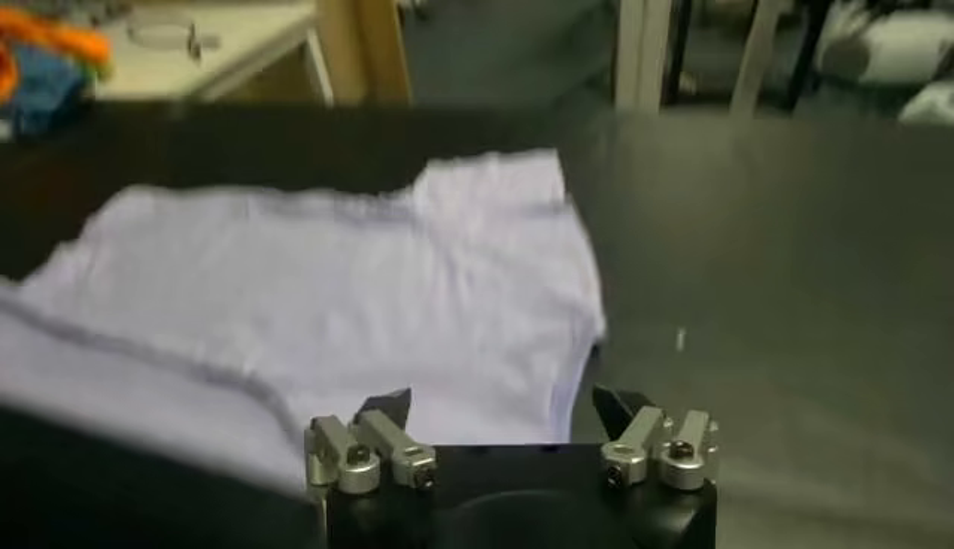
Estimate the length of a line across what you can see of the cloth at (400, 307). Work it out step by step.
Real size ~ 51.9 cm
Endpoints: (44, 333), (598, 293)
Size in pixels = sqrt((598 - 44)**2 + (333 - 293)**2) = 555 px
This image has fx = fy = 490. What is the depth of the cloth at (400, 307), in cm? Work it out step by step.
Depth = focal length * real size / size in pixels = 490 * 51.9 / 555 = 45.8 cm
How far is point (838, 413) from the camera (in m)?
0.333
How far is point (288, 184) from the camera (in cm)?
65.3
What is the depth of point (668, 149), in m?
0.630
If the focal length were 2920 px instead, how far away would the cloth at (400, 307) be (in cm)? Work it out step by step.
Depth = focal length * real size / size in pixels = 2920 * 51.9 / 555 = 273.1 cm
